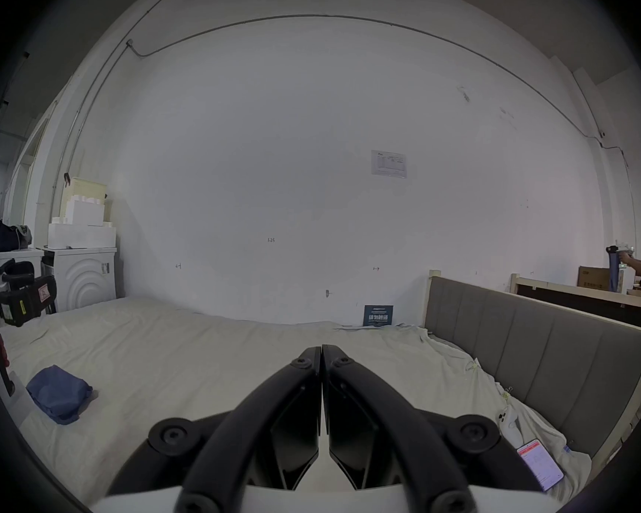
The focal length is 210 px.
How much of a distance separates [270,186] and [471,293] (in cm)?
116.0

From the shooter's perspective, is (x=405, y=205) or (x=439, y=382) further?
(x=405, y=205)

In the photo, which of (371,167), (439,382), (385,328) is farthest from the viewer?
(371,167)

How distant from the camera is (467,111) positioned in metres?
1.141

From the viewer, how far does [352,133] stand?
1.158 meters

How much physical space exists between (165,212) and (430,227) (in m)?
1.745

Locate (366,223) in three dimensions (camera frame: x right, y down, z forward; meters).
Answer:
(0.264, -0.188, 1.177)

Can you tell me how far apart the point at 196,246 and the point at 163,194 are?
49.2 centimetres

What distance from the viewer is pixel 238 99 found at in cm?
114.8

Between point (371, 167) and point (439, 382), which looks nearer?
point (439, 382)

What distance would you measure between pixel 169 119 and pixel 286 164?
1130 mm

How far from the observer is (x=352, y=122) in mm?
1154

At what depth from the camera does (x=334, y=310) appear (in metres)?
1.188

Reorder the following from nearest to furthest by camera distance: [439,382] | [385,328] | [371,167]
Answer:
[439,382]
[385,328]
[371,167]

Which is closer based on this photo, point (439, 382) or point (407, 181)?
point (439, 382)

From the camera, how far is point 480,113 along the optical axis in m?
1.140

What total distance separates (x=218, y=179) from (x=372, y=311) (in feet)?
4.058

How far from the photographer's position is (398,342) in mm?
865

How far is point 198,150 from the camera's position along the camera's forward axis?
1165mm

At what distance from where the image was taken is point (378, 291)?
3.894ft

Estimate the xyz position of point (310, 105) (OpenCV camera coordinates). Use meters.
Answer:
(-0.072, -0.989, 1.149)

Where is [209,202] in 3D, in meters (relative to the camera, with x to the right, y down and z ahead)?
(-0.694, -0.333, 1.177)

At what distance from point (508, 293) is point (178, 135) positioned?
6.764 feet
